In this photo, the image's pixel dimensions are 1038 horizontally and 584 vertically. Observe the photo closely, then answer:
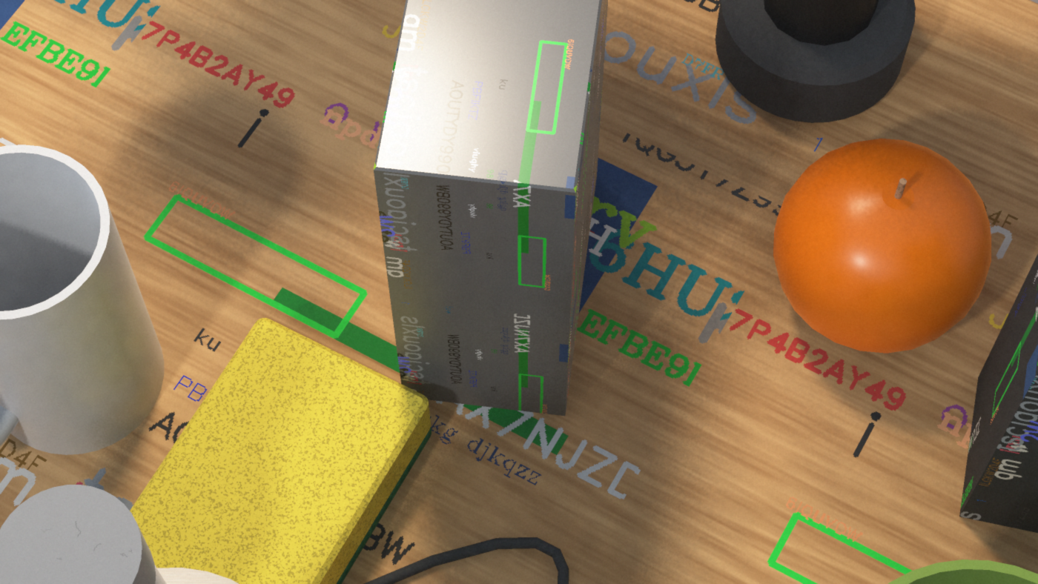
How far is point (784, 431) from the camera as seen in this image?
73.6cm

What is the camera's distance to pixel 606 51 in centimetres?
81.4

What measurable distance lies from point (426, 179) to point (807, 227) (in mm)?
171

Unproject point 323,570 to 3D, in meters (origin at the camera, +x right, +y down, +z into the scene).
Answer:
(-0.067, 0.096, 0.681)

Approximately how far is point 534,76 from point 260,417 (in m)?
0.176

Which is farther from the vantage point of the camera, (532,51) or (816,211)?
(816,211)

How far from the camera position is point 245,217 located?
77.9 cm

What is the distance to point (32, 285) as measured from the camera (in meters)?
0.739

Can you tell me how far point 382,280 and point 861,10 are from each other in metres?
0.211

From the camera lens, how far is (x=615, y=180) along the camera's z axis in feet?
2.579

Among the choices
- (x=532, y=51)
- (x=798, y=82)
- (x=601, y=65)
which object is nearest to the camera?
(x=532, y=51)

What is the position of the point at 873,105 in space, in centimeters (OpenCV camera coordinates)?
(14.3, -7.5, 80.2)

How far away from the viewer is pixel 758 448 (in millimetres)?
733

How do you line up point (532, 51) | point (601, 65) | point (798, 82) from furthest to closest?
point (798, 82) → point (601, 65) → point (532, 51)

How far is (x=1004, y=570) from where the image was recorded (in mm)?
592

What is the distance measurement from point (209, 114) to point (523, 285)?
209 millimetres

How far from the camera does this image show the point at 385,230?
0.629 meters

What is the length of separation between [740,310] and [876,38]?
12.0 centimetres

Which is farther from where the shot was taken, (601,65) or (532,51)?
(601,65)

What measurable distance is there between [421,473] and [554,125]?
179 mm

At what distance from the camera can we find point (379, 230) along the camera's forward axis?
0.776 meters

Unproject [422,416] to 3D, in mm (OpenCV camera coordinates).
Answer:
(-35, 45, 710)
